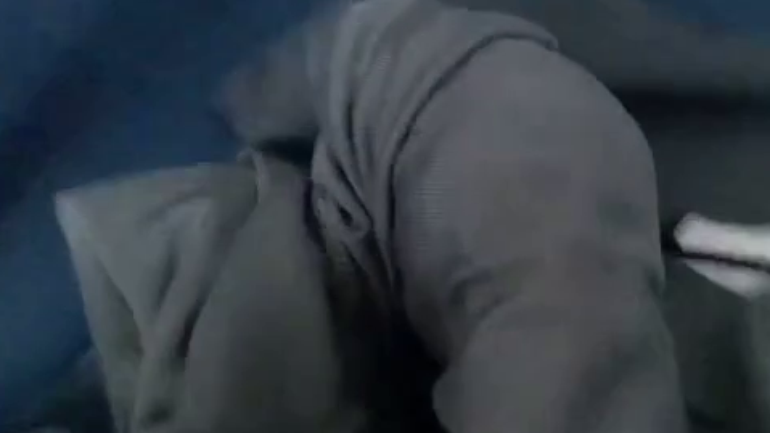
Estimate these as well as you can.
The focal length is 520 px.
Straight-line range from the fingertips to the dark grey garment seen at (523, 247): 4.1 centimetres.
